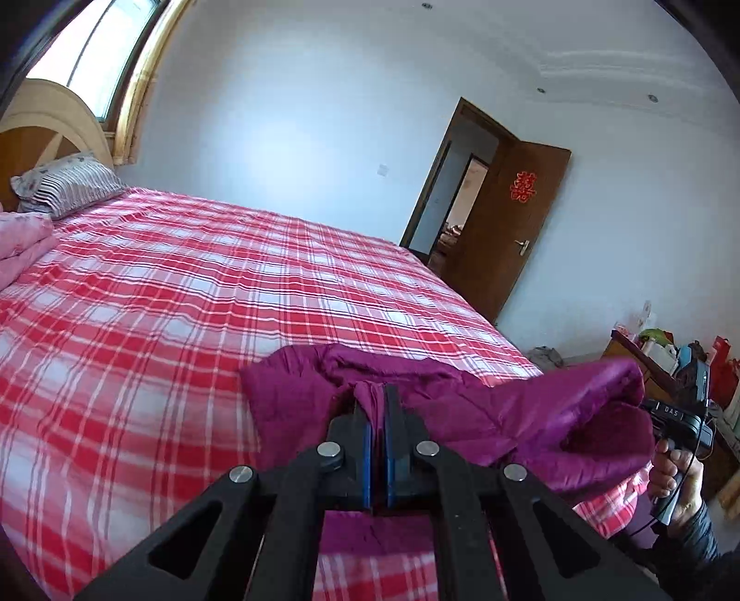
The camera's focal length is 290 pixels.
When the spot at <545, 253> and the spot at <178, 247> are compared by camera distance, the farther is the spot at <545, 253>.
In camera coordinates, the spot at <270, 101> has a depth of 160 centimetres.
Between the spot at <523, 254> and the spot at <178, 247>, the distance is 253 centimetres.
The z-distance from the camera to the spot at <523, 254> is 227 centimetres.
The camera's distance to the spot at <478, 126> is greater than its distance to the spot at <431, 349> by 174 centimetres.
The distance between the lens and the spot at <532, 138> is 218 centimetres.
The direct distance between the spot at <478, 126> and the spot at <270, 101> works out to 212 centimetres.
